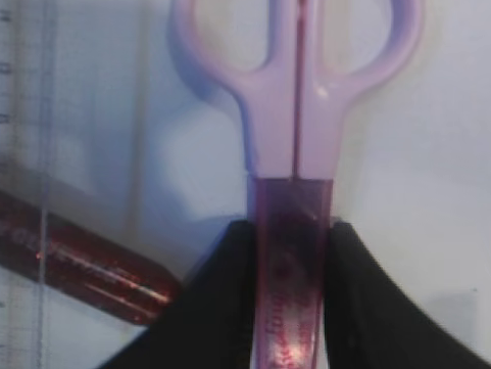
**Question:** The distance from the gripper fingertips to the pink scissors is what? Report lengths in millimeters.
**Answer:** approximately 42 mm

